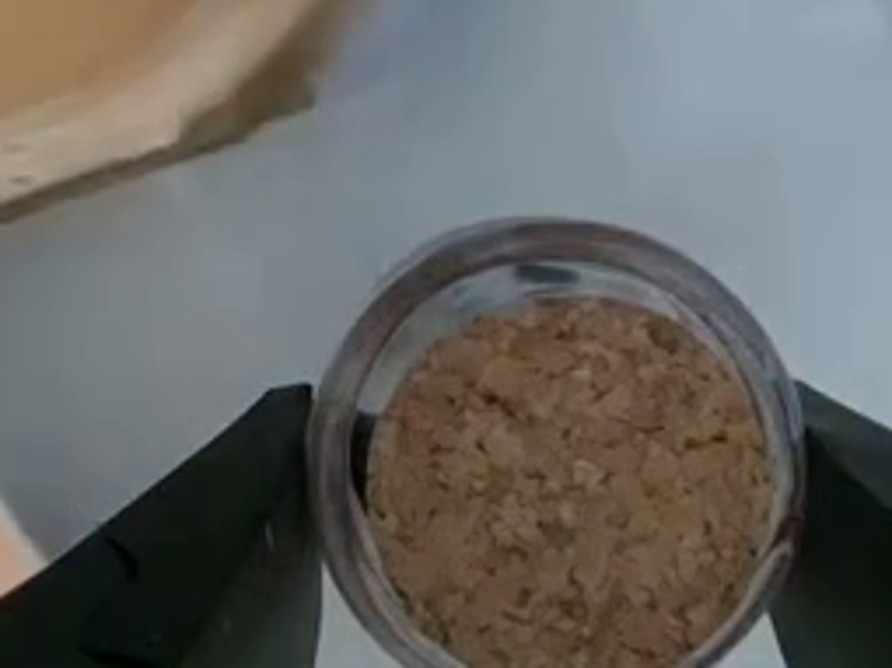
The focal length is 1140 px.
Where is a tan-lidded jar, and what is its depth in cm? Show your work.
Position in the image: (494, 267)
Edge pixels: (309, 470), (802, 470)
Apparent span = 802 − 309 = 493 px
True span ≈ 3.6 cm
Depth = focal length × true span / apparent span = 1140 × 3.6 / 493 = 8.3 cm
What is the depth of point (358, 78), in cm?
16.7
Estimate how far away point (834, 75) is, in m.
0.167
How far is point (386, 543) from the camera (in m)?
0.080
